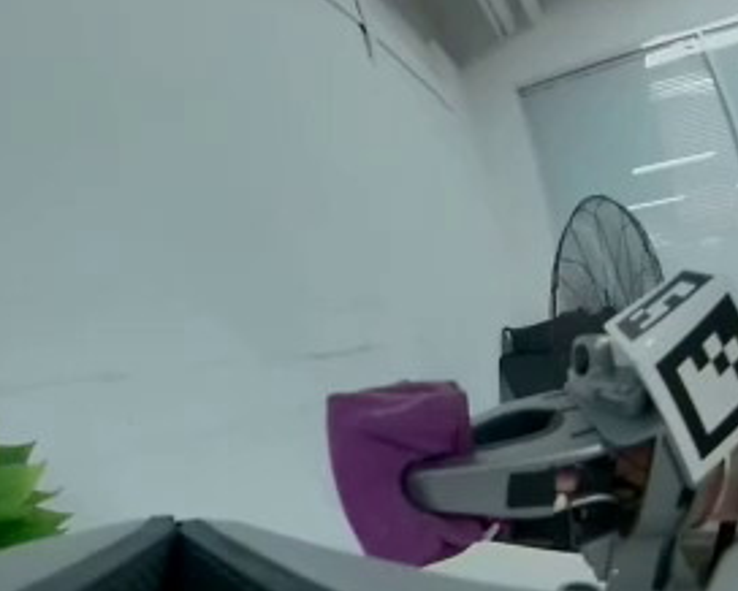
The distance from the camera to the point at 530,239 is 2.52 m.
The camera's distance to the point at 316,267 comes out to 0.87 m.
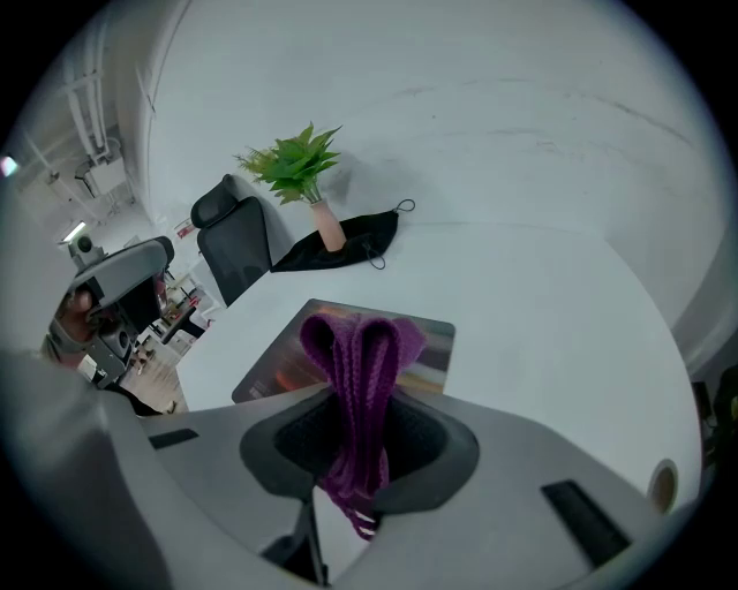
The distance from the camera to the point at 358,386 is 0.08 m.
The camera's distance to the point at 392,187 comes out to 0.40 m.
